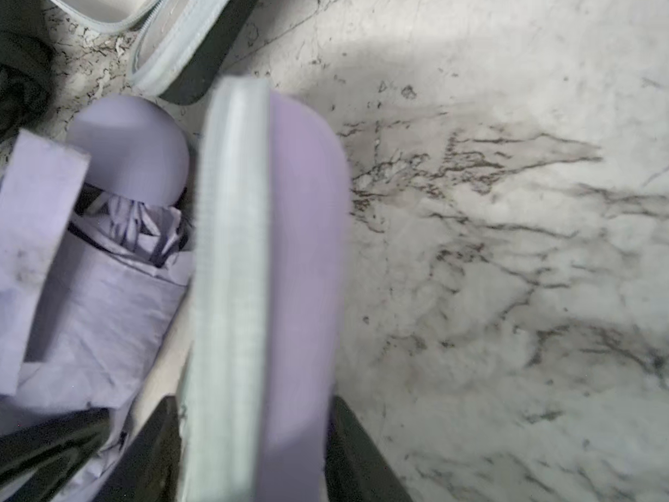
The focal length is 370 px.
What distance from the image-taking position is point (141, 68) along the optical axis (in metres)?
0.115

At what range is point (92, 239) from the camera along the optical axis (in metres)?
0.116

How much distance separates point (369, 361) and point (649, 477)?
0.244ft

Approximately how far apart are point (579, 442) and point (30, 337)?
0.174m

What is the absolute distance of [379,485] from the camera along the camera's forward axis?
0.074m

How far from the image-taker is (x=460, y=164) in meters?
0.133

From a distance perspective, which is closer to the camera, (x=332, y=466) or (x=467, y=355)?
(x=332, y=466)

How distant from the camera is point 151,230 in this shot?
0.126 meters

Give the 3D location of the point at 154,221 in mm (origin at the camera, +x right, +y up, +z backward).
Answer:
(-67, 10, -126)

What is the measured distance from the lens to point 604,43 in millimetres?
126

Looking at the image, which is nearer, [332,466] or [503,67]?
[332,466]

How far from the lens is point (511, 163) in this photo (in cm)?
13.1

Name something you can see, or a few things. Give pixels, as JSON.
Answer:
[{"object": "lavender sleeve lid", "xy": [302, 245]}]

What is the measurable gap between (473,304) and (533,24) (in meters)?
0.086

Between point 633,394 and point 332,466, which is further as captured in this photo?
point 633,394

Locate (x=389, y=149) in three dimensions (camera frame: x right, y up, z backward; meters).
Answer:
(0.018, 0.035, -0.137)

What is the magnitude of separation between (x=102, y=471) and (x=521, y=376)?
160mm

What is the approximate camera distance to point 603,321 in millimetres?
128
